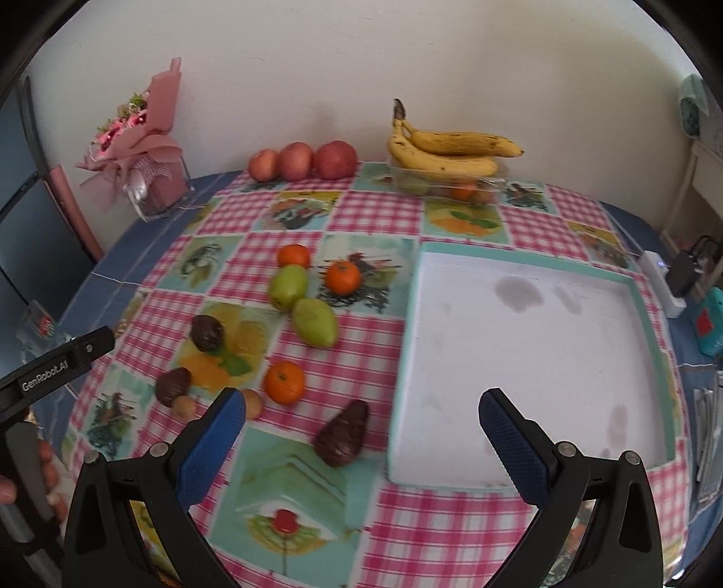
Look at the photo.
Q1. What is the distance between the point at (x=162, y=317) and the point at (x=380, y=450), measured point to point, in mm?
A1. Approx. 311 millimetres.

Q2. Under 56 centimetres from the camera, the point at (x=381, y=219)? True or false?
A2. True.

